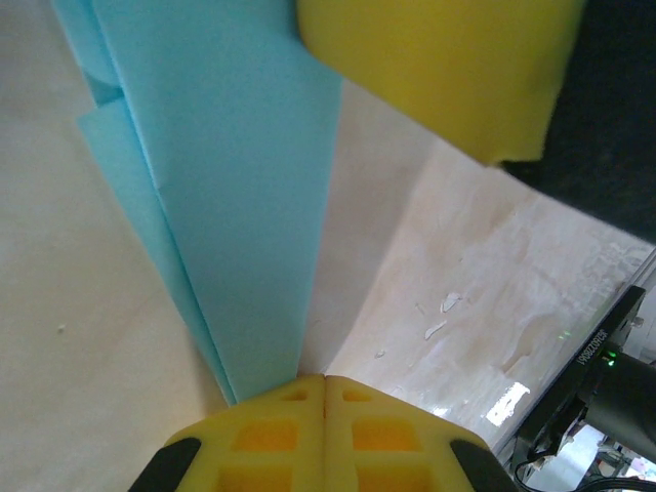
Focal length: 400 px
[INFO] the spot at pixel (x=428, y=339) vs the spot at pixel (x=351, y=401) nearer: The spot at pixel (x=351, y=401)
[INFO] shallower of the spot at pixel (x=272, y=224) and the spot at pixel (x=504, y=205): The spot at pixel (x=272, y=224)
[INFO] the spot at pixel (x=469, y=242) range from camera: 4.8 in
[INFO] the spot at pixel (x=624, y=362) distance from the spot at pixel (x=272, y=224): 13.2 in
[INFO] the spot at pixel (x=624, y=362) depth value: 11.6 in
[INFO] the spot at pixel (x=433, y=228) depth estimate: 4.1 in
